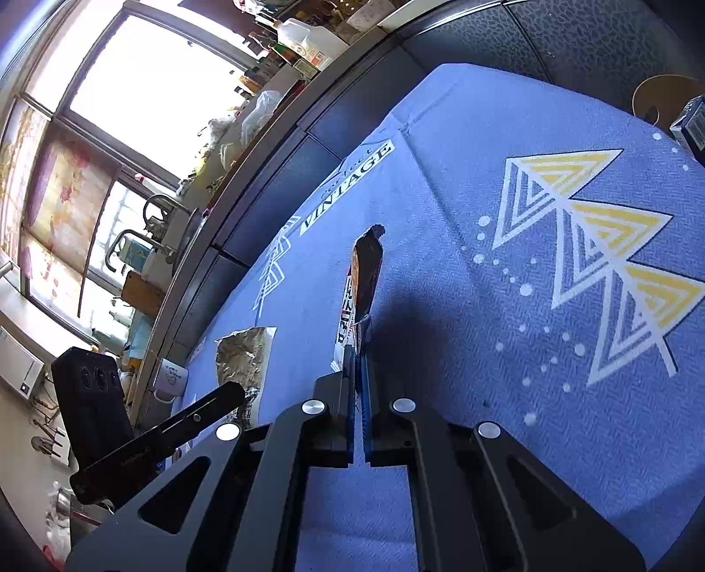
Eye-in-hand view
Estimate the true distance between the point at (224, 118) and the point at (310, 151).
A) 10.3 cm
B) 35.6 cm
C) 19.2 cm
D) 66.1 cm
D) 66.1 cm

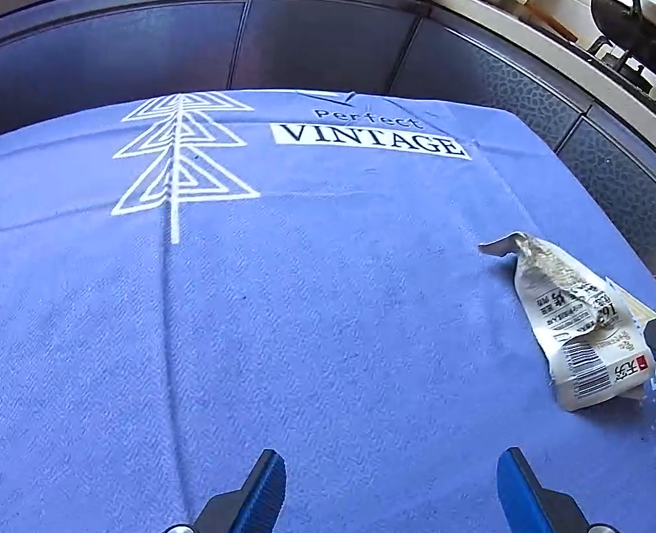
Estimate the true distance between the point at (342, 107) and the bench at (264, 327).
A) 13.4 cm
B) 24.3 cm
C) 44.0 cm
D) 7.4 cm
B) 24.3 cm

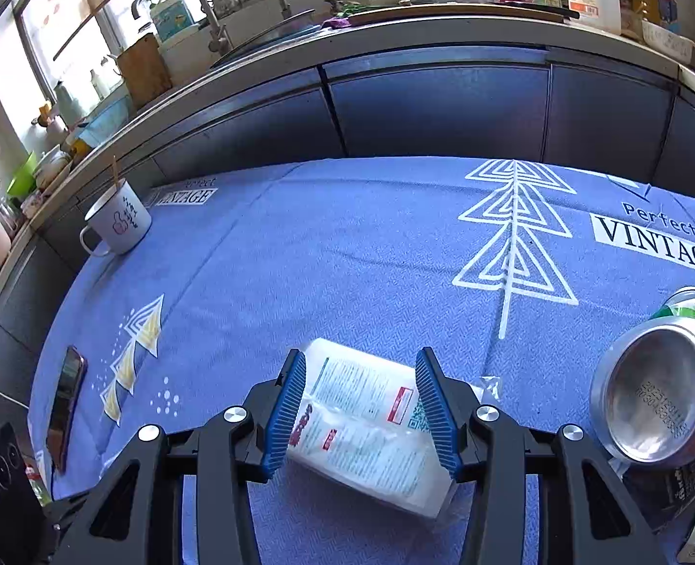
Estimate the true distance between the blue tablecloth at (356, 257) and the white plastic tissue pack at (370, 424).
A) 13.3 cm
B) 20.6 cm
C) 50.0 cm
D) 32.1 cm
A) 13.3 cm

